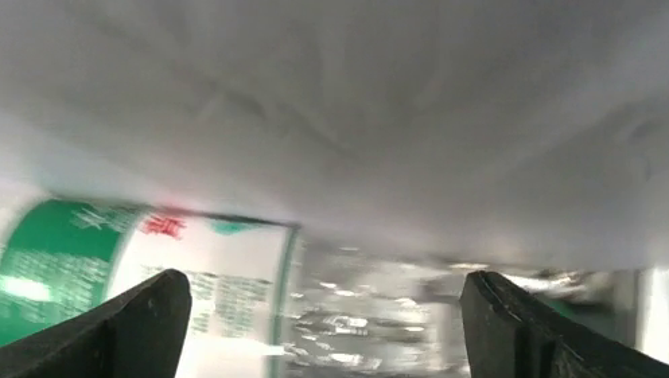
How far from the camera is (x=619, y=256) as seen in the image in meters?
0.213

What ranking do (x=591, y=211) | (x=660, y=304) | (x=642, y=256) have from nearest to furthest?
1. (x=591, y=211)
2. (x=642, y=256)
3. (x=660, y=304)

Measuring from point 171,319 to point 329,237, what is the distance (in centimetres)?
8.0

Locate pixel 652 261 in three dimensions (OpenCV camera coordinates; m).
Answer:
(0.125, 0.028, 0.222)

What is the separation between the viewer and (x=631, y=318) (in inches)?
9.49

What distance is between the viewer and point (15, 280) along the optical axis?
18.2 centimetres

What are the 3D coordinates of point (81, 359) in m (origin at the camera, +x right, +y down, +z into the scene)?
(-0.039, 0.026, 0.089)

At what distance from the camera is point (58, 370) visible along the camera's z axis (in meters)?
0.083

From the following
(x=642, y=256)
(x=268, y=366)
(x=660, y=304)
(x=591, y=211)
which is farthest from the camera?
(x=660, y=304)

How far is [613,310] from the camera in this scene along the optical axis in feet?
0.804

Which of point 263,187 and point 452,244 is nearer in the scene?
point 263,187

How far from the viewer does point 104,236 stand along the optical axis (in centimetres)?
18.9

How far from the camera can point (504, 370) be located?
111 mm

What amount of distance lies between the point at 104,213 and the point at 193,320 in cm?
4.8

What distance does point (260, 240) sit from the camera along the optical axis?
0.629ft

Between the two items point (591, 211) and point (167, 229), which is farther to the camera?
point (167, 229)

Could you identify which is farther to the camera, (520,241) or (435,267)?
(435,267)

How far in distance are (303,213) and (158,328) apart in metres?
0.067

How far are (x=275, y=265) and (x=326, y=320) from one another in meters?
0.030

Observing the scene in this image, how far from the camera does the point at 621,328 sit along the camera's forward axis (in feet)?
0.792

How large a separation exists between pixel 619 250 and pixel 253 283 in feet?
0.430

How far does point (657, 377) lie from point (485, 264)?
0.510 ft

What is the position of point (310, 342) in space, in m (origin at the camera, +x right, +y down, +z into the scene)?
(-0.008, 0.052, 0.197)
